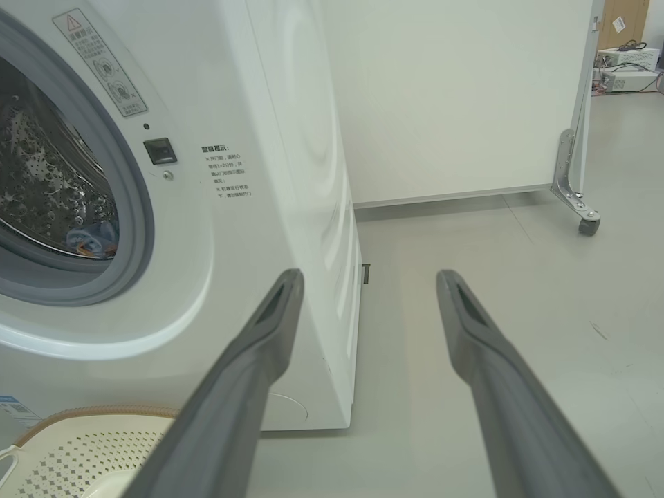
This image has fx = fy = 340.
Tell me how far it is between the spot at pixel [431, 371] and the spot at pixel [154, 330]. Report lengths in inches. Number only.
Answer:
18.1
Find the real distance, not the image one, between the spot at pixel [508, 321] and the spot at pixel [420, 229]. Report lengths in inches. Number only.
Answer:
18.3
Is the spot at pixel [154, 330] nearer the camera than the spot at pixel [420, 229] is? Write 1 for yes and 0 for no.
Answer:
1
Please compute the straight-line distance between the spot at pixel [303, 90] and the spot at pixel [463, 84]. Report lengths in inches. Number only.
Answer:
25.8
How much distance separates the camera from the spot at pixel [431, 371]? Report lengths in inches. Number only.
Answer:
23.9
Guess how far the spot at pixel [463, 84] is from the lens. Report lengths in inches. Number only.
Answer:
35.9
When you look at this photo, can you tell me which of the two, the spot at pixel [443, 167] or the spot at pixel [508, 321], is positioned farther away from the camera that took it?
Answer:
spot at pixel [443, 167]
